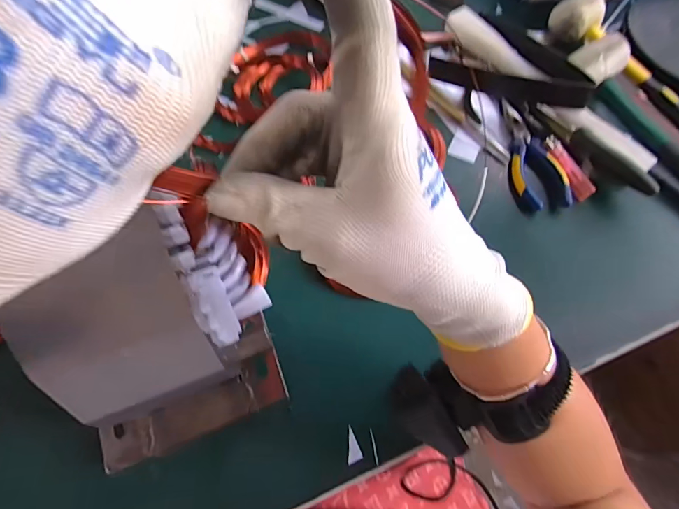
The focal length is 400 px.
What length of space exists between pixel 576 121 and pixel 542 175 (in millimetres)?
76

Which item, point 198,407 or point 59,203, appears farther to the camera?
point 198,407

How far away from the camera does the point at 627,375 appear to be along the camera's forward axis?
108.6 centimetres

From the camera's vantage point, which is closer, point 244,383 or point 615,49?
point 244,383

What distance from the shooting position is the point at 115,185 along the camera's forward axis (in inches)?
2.92

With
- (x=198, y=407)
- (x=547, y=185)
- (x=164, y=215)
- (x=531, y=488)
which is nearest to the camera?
(x=164, y=215)

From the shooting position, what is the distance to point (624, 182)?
0.43 metres

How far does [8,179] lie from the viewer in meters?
0.06

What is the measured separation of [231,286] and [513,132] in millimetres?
357

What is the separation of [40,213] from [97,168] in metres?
0.01

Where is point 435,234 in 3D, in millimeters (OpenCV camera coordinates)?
(37, -8, 153)

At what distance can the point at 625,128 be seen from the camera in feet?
1.54

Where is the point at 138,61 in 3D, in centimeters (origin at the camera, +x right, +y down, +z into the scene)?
(-3.1, -3.0, 6.5)

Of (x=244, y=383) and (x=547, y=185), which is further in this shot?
(x=547, y=185)

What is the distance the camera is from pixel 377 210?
14.8 cm

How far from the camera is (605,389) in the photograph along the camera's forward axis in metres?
1.17

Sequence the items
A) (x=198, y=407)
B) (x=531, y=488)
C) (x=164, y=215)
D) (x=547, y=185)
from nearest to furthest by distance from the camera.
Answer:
(x=164, y=215) < (x=531, y=488) < (x=198, y=407) < (x=547, y=185)

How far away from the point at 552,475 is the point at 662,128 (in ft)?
1.45

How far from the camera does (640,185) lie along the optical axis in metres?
0.41

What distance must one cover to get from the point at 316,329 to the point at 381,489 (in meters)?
0.23

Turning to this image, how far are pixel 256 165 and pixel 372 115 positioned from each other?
2.30 inches

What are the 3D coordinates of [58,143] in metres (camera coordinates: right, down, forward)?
(-0.043, -0.017, 0.064)

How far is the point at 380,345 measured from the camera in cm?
34.0
